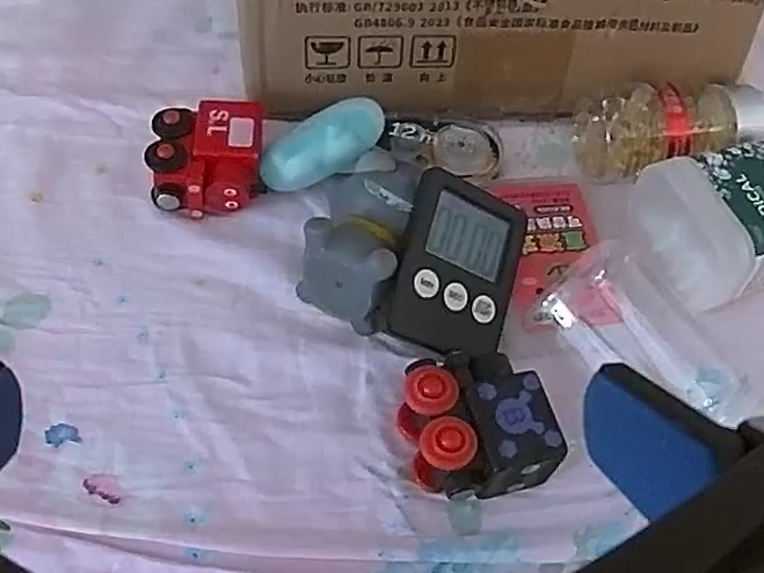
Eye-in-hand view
> I need the width of the red toy train seen at 208,153.
1.9 inches
> If I'm looking through this camera, how far away is the black digital timer?
I'd say 12.6 inches.
